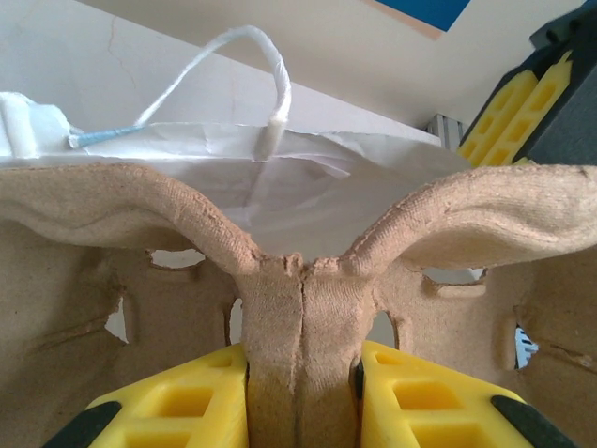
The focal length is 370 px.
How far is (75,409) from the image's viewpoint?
0.390 ft

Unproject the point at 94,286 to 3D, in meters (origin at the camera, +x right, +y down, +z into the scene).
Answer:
(-0.066, 0.020, 0.119)

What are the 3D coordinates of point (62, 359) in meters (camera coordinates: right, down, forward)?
(-0.076, 0.044, 0.118)

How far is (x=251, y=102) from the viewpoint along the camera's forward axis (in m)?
0.492

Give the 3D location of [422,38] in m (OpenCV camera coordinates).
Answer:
(0.173, -0.258, 0.508)

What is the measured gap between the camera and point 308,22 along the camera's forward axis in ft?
1.662

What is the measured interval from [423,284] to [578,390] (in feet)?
0.197

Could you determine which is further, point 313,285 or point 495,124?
point 495,124

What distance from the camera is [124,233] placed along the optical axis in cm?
9.1

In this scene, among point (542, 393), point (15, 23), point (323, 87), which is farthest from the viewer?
point (323, 87)

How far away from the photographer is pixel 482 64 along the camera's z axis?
0.532m

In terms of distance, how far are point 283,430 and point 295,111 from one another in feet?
1.576

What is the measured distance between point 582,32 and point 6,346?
20.7 centimetres

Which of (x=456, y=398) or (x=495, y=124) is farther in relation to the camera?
(x=495, y=124)

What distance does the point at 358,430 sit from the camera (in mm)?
75

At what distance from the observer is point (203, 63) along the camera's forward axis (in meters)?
0.497

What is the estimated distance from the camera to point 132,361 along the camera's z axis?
0.393ft

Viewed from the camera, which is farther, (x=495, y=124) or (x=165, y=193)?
(x=495, y=124)

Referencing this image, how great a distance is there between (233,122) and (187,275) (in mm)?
390

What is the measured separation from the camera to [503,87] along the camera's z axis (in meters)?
0.150

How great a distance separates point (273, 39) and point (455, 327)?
52.4 centimetres

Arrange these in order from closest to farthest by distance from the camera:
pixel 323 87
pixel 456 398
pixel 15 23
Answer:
1. pixel 456 398
2. pixel 15 23
3. pixel 323 87

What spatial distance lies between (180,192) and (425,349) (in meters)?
0.084
